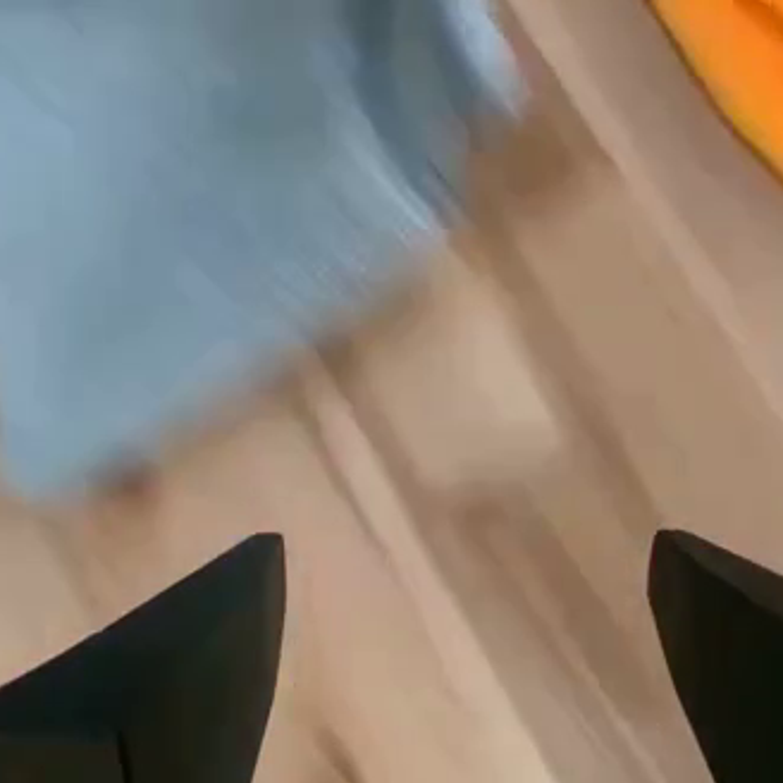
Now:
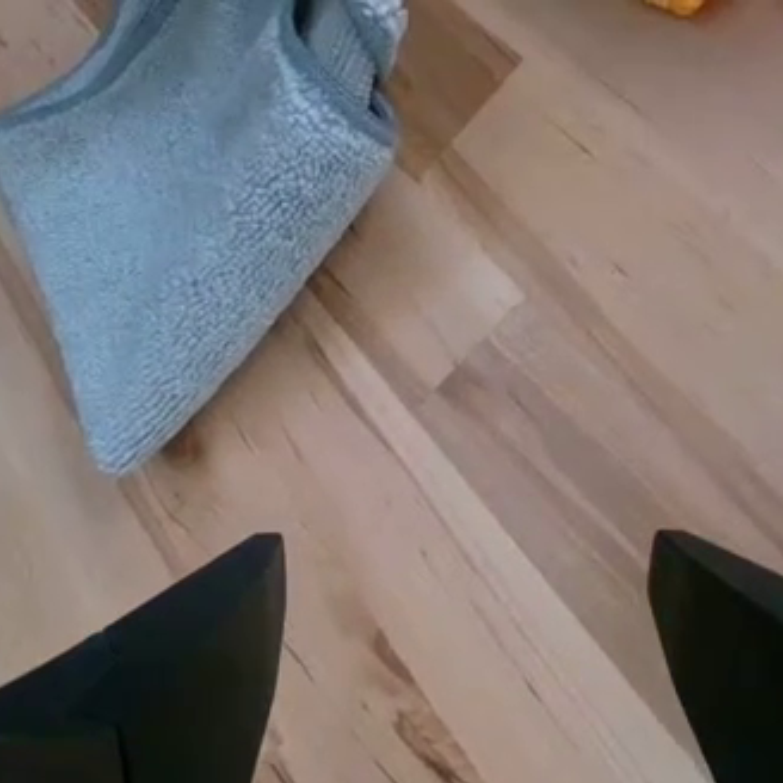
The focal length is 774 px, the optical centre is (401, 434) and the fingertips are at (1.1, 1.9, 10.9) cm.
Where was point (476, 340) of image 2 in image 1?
[507, 476]
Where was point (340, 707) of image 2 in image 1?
out of view
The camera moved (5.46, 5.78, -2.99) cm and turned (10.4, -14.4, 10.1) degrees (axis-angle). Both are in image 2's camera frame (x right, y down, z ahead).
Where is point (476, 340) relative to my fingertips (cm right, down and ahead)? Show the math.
In image 1: (507, 476)
Lens distortion: small
Corrected for the turn = (507, 476) rotated by (-10.4, 14.4, -10.1) degrees = (742, 588)
Disparity in x = 742 - 476 = 266 px
Pixels from centre = 742 - 401 = 341 px
Depth = (focal length * move right - pixels from centre * move ahead) / disparity = (774 * 5.46 - 341 * (-2.99)) / 266 = (4226.04 - (-1019.59)) / 266 = 5245.63 / 266 = 19.7 cm
Right of the camera = (x - centre x) * depth / focal length = (476 - 401) * 19.7 / 774 = 1.9 cm
Down from the camera = (y - centre y) * depth / focal length = (340 - 434) * 19.7 / 774 = -2.4 cm
From the fingertips = (right, down, depth) - fingertips = (1.9, -2.4, 19.7) - (1.1, 1.9, 10.9) = (0.8, -4.3, 8.8) cm
Would the fingertips close on that exact spot? no
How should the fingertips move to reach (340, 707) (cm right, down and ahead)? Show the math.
In image 1: out of view, so can't triangulate
Estimated depth ~ 21.0 cm
Right of the camera = (x - centre x) * depth / focal length = (340 - 401) * 21.0 / 774 = -1.7 cm
Down from the camera = (y - centre y) * depth / focal length = (707 - 434) * 21.0 / 774 = 7.4 cm
From the fingertips = (right, down, depth) - fingertips = (-1.7, 7.4, 21.0) - (1.1, 1.9, 10.9) = (-2.8, 5.5, 10.1) cm
Would the fingertips close on that exact spot? no
